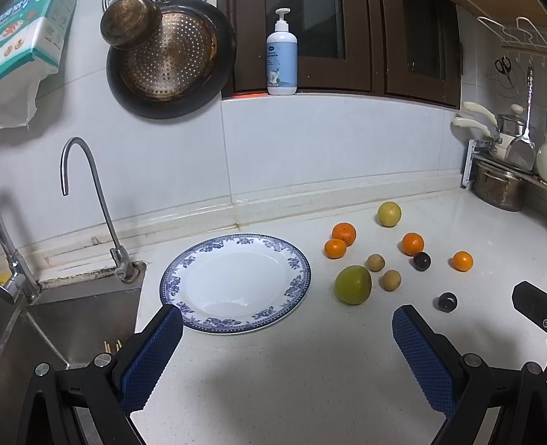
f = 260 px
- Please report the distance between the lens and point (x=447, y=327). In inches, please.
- approximately 9.6 inches
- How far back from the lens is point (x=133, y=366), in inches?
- approximately 2.5 inches
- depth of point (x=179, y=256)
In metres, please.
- approximately 0.406 metres
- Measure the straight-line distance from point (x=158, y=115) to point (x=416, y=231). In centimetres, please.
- approximately 52.9 centimetres
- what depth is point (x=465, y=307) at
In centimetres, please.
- approximately 26.2 centimetres
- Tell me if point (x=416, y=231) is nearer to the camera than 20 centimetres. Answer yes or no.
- no
